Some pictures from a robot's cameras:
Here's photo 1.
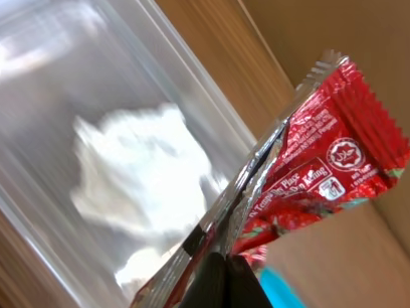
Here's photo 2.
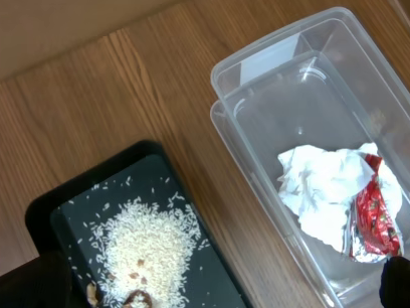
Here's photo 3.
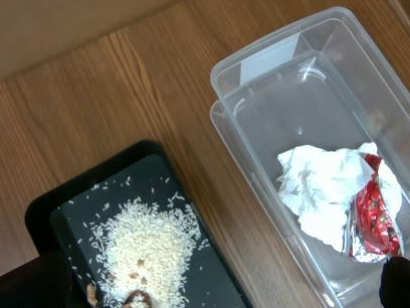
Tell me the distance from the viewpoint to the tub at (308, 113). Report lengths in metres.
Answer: 0.453m
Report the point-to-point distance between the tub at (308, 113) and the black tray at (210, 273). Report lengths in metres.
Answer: 0.253m
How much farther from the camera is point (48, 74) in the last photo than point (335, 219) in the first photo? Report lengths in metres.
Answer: 0.070m
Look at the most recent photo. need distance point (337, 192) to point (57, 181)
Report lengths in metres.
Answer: 0.364m
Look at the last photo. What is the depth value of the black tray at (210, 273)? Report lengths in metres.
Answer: 0.413m
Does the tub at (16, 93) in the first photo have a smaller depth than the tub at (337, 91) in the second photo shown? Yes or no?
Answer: yes
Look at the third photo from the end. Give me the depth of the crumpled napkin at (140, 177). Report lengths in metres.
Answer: 0.364m
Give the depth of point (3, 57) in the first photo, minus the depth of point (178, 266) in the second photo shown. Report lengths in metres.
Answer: -0.063m
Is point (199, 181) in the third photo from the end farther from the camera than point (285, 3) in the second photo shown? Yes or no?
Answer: no
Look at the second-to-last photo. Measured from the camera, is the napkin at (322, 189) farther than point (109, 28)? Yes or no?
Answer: no
